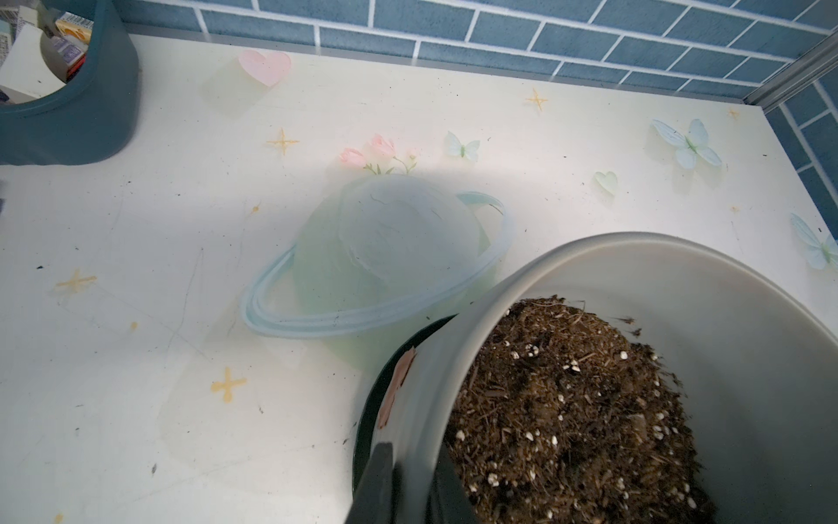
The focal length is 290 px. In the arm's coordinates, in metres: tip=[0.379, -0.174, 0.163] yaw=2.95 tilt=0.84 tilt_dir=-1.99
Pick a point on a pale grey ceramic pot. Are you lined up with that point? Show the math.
Pale grey ceramic pot: pixel (749, 352)
Where the gripper would land if lowered vertically: (410, 446)
Gap right in the image ≈ 0.158 m
Gap up in the image ≈ 0.032 m
Image right, in the arm's axes = (cos(yaw), sin(yaw)) = (cos(2.95), sin(2.95)) = (-0.982, 0.190)
Image up, in the arm's axes = (-sin(yaw), cos(yaw)) = (-0.190, -0.982)
Move = gap right × image right + gap up × image up = 0.158 × (-0.982, 0.190) + 0.032 × (-0.190, -0.982) = (-0.161, -0.001) m
New position = tip + move = (0.379, -0.174) + (-0.161, -0.001) = (0.218, -0.175) m
Distance to move = √((-0.161)² + (-0.001)²) = 0.161 m
Lined up (within 0.02 m)? 0.161 ≥ 0.02, so no
